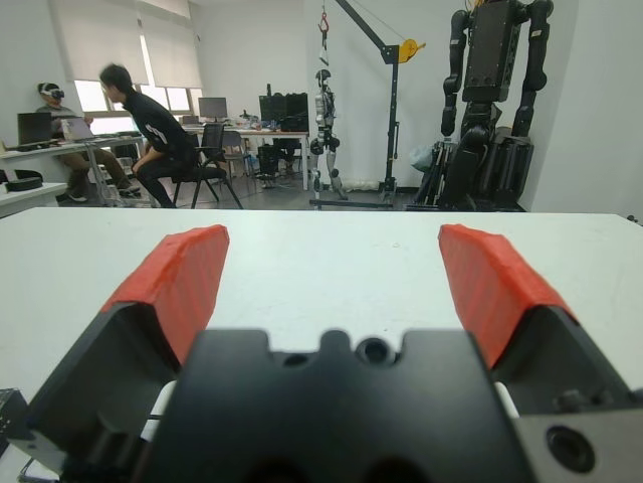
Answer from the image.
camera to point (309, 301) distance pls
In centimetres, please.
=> approx. 35.0 cm
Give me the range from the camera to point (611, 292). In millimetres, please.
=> approx. 360 mm
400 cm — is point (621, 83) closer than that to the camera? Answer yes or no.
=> yes
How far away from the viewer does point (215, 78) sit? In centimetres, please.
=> approx. 371.7 cm
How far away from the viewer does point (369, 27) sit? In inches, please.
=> approx. 92.3 in
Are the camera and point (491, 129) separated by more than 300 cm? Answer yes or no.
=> no
